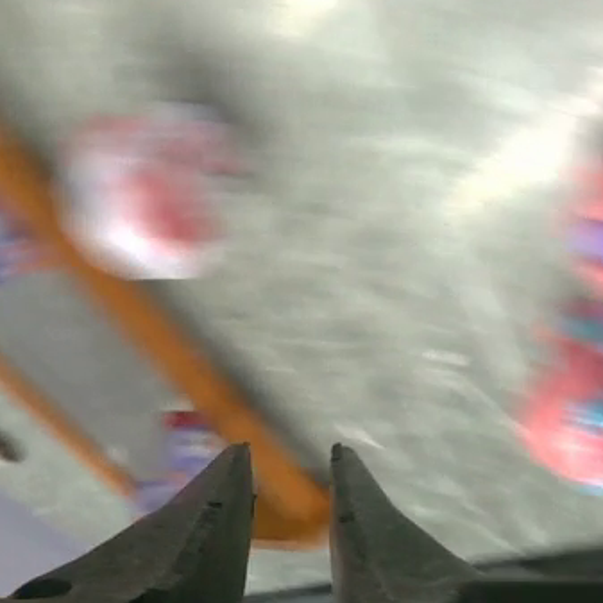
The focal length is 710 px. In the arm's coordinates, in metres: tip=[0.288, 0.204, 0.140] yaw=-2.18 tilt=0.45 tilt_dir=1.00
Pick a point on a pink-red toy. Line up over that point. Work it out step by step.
Pink-red toy: at (142, 195)
Where the gripper would land: (474, 153)
Error right in the picture: about -0.089 m
Error up in the picture: about -0.009 m
Picture right, in the arm's axes = (cos(yaw), sin(yaw)) = (cos(-2.18), sin(-2.18)) = (-0.572, -0.820)
Picture up, in the arm's axes = (-sin(yaw), cos(yaw)) = (0.820, -0.572)
Move = error right * picture right + error up * picture up = -0.089 * (-0.572, -0.820) + (-0.009) * (0.820, -0.572) = (0.044, 0.078) m
Goal = tip + move = (0.288, 0.204) + (0.044, 0.078) = (0.332, 0.282) m
Distance to move = sqrt(0.044^2 + 0.078^2) = 0.090 m
Lined up before moving (within 0.02 m)? 0.090 >= 0.02, so no
